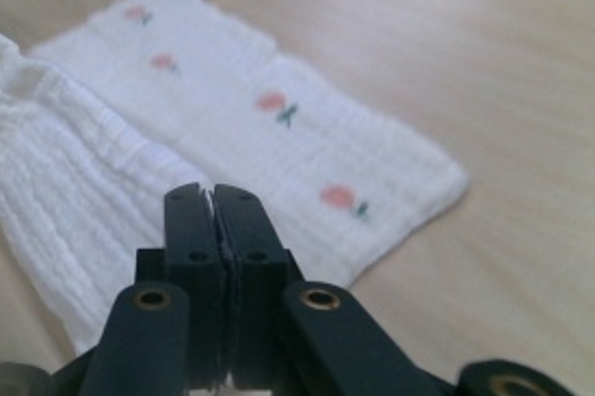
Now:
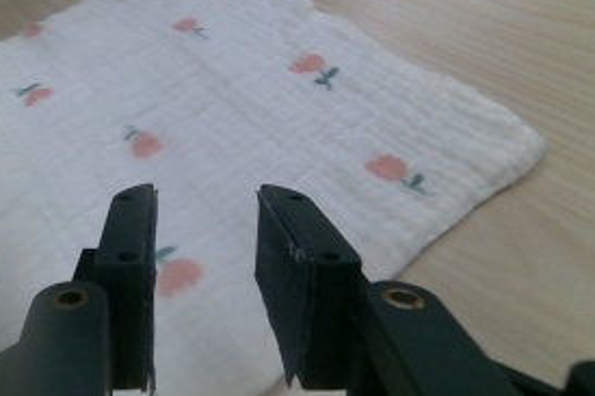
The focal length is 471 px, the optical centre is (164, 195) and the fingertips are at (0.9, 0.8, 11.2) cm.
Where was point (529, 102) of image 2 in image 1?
[458, 142]
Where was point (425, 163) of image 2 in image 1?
[369, 193]
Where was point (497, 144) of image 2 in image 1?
[430, 178]
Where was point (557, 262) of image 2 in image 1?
[476, 281]
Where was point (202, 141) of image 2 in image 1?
[176, 169]
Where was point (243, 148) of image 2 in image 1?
[212, 176]
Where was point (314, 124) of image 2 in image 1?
[276, 156]
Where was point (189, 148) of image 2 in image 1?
[165, 175]
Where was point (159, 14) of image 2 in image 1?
[137, 49]
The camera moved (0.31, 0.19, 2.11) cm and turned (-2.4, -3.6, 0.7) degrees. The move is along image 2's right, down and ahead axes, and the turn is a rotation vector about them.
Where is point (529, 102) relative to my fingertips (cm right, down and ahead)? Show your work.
Same point in image 1: (458, 142)
Lens distortion: small
Corrected for the turn = (458, 142) rotated by (2.4, 3.6, -0.7) degrees = (502, 115)
Shift in x = 502 - 529 = -27 px
Pixels from centre = 502 - 164 = 338 px
Depth = (focal length * move right - pixels from centre * move ahead) / shift = (471 * 0.31 - 338 * 2.11) / (-27) = (146.01 - 713.18) / (-27) = -567.17 / (-27) = 21.0 cm
Right of the camera = (x - centre x) * depth / focal length = (529 - 164) * 21.0 / 471 = 16.3 cm
Down from the camera = (y - centre y) * depth / focal length = (102 - 195) * 21.0 / 471 = -4.1 cm
From the fingertips = (right, down, depth) - fingertips = (16.3, -4.1, 21.0) - (0.9, 0.8, 11.2) = (15.4, -4.9, 9.8) cm
Between the fingers? no
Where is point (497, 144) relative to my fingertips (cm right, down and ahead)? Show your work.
Same point in image 1: (430, 178)
Lens distortion: small
Corrected for the turn = (430, 178) rotated by (2.4, 3.6, -0.7) degrees = (471, 154)
Shift in x = 471 - 497 = -26 px
Pixels from centre = 471 - 164 = 307 px
Depth = (focal length * move right - pixels from centre * move ahead) / shift = (471 * 0.31 - 307 * 2.11) / (-26) = (146.01 - 647.77) / (-26) = -501.76 / (-26) = 19.3 cm
Right of the camera ≈ 13.8 cm
Down from the camera ≈ -2.1 cm
From the fingertips = (right, down, depth) - fingertips = (13.8, -2.1, 19.3) - (0.9, 0.8, 11.2) = (12.9, -2.9, 8.1) cm
Between the fingers? no
